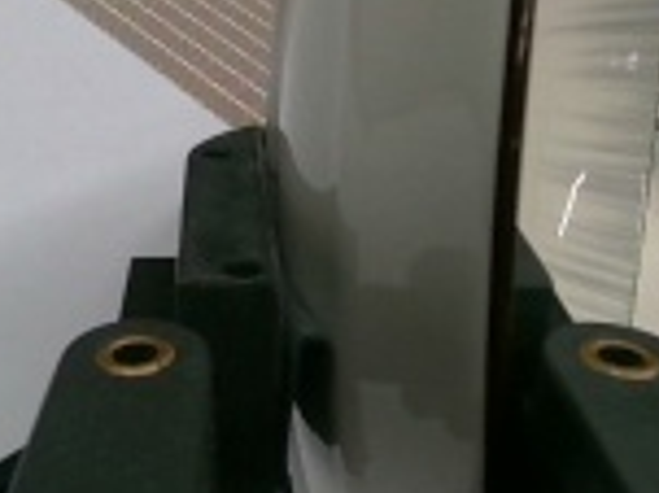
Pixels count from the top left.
Who is nearer to the camera, the spot at pixel (329,93) or the spot at pixel (259,98)? -> That would be the spot at pixel (329,93).
Find the depth of the spot at pixel (294,233). (Unit: millimetres) -> Approximately 90 mm.
Say the depth of the spot at pixel (211,346). (Unit: millimetres) -> I'd estimate 82 mm.
If I'm looking through this camera, how far away is the spot at pixel (451,307) in millimetres? -> Estimated at 73 mm.
Could you estimate how far the spot at pixel (486,102) is from the camera in millimetres? -> Its depth is about 70 mm.
How far back from the lens is the spot at pixel (429,486) in millimetres? -> Looks like 78 mm.
how far the spot at pixel (486,102) from the spot at pixel (294,233)
(Unit: millimetres) -> 26 mm
